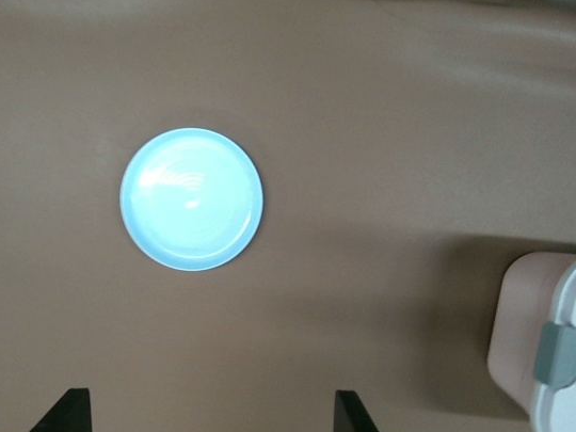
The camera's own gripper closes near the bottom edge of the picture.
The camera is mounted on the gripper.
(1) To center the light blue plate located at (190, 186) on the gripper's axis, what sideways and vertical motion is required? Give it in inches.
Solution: 2.1 in to the left; 4.8 in up
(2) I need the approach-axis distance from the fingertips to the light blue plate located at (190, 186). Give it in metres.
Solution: 0.395 m
